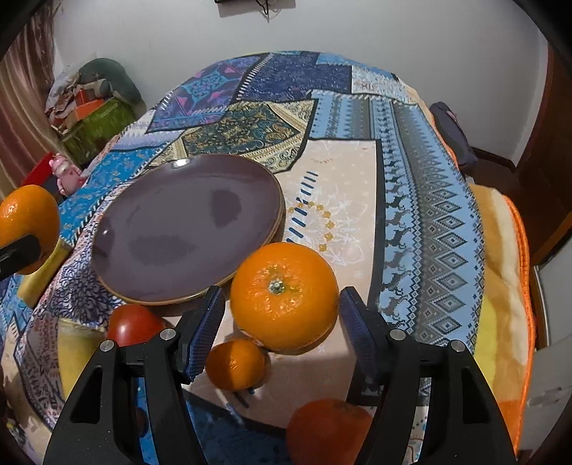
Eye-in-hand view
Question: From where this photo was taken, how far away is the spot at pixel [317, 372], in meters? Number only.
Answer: 0.111

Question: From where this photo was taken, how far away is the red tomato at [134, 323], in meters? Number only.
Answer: 0.104

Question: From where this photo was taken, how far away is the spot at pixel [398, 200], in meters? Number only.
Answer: 0.150

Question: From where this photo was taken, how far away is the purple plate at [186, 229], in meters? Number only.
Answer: 0.186

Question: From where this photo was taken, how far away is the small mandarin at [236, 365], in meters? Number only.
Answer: 0.098

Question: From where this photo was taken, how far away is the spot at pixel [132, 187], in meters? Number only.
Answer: 0.216

